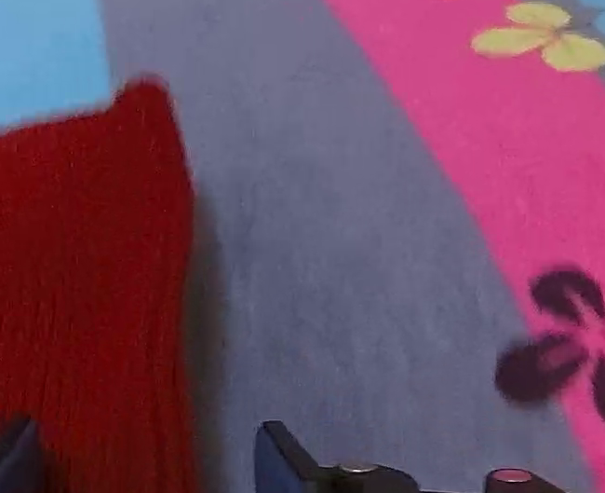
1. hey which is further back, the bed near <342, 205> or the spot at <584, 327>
the bed near <342, 205>
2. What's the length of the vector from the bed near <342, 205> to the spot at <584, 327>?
10.4 cm
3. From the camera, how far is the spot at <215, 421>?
21.2 cm
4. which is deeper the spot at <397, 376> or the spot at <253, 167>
the spot at <253, 167>
